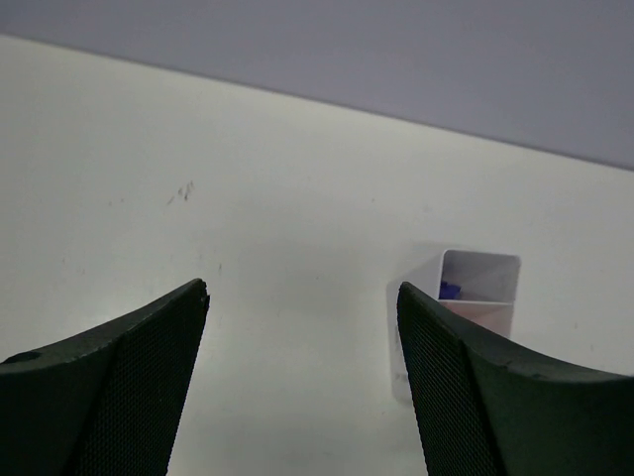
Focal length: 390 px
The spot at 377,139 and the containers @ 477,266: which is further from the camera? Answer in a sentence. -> The spot at 377,139 sits farther back.
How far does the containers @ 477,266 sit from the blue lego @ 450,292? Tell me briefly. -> ~1.7 in
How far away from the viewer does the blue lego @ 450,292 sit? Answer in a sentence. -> The camera is 17.6 in from the blue lego @ 450,292.
